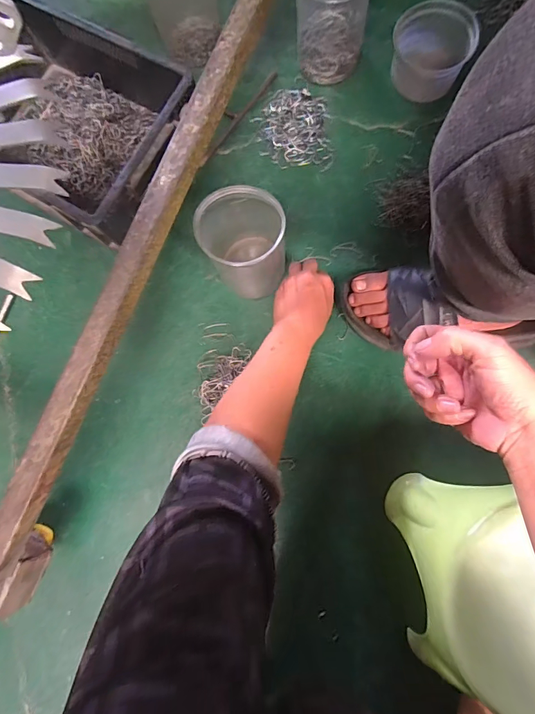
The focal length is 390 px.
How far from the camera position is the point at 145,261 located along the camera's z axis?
1.426 feet

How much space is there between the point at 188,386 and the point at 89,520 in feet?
0.758

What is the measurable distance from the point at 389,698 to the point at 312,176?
707 mm

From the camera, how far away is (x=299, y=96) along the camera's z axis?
23.74 inches

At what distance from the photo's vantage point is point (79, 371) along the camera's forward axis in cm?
40.8

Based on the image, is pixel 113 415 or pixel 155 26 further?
pixel 155 26

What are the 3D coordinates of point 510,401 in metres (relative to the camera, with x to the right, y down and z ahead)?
(0.157, 0.028, 0.252)

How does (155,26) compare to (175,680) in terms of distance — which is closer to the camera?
(175,680)

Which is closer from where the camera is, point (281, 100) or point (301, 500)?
point (301, 500)

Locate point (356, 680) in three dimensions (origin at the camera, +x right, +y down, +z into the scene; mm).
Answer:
(110, 399, 483)

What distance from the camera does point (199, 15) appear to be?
65.1cm

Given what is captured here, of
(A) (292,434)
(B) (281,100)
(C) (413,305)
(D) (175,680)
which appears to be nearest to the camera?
(D) (175,680)

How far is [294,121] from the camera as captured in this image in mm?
606

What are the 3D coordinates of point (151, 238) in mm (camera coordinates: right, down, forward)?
(-129, -132, 434)

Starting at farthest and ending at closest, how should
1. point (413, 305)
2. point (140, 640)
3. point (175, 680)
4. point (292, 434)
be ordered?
point (292, 434)
point (413, 305)
point (140, 640)
point (175, 680)

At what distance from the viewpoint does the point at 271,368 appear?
0.400 m

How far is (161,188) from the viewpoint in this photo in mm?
438

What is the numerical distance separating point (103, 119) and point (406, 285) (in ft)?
1.690

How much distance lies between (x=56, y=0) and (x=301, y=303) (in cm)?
75.9

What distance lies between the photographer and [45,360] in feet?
2.042

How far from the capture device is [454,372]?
31.0 cm

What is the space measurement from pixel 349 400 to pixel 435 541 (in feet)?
0.651

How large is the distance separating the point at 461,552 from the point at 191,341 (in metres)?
0.425
